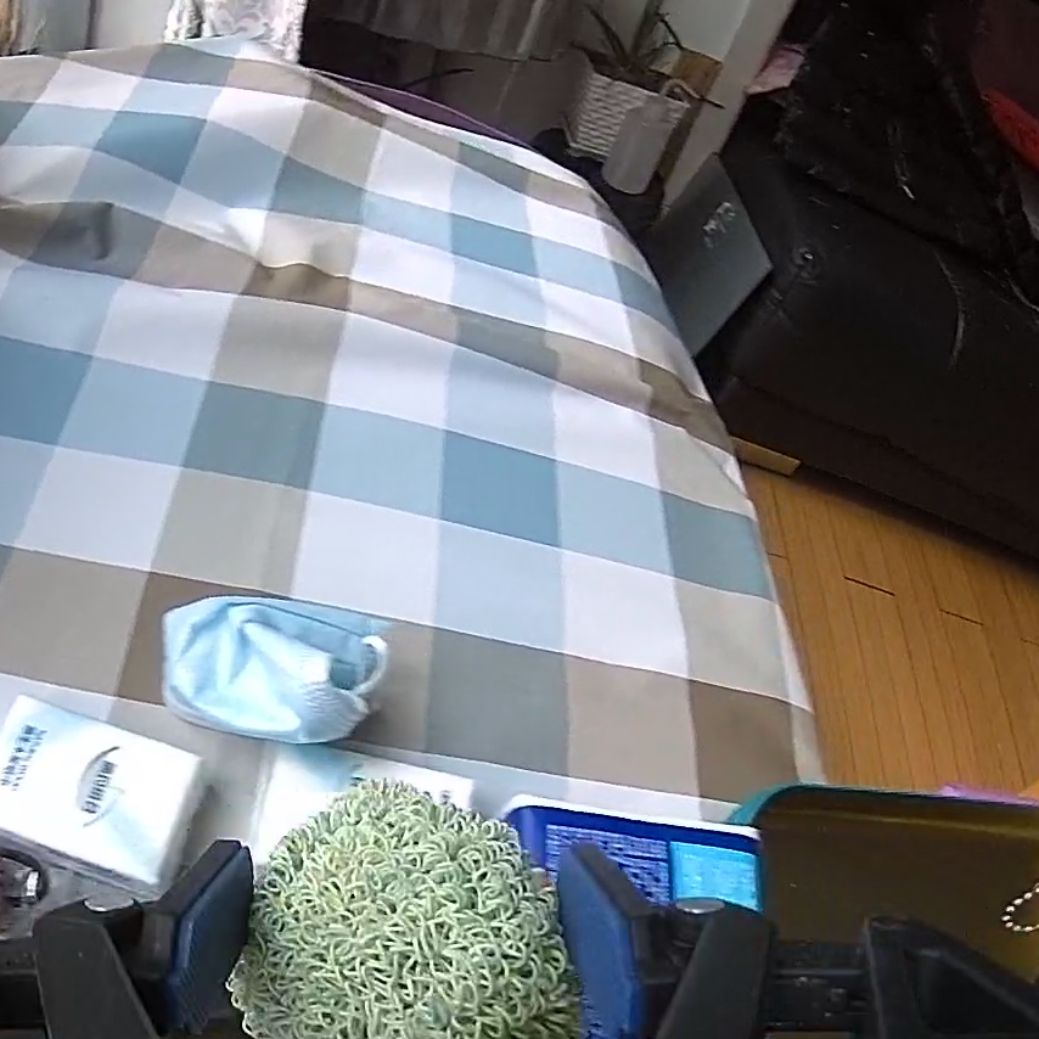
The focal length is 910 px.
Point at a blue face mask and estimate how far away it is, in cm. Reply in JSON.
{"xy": [271, 666], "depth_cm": 29.7}
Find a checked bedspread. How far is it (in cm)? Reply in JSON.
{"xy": [281, 343], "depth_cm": 46.6}
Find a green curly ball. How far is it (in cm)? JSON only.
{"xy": [410, 953], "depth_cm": 12.4}
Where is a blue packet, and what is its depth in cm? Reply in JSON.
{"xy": [661, 854], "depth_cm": 29.8}
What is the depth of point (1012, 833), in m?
0.418
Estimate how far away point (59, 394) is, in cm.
42.1
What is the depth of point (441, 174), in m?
0.618
